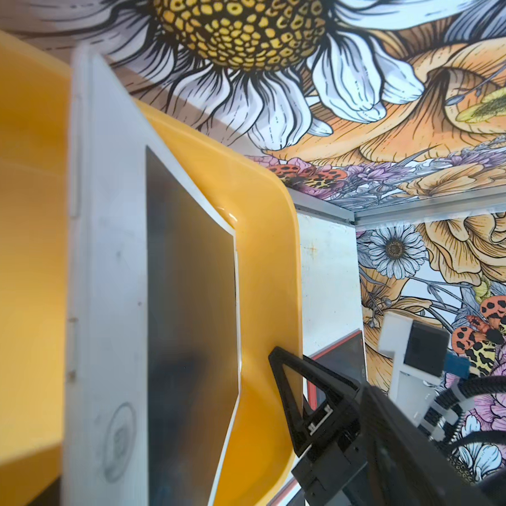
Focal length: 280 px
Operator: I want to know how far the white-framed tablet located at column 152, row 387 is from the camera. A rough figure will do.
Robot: 9 centimetres
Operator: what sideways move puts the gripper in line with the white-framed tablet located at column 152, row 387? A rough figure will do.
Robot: 3 centimetres left
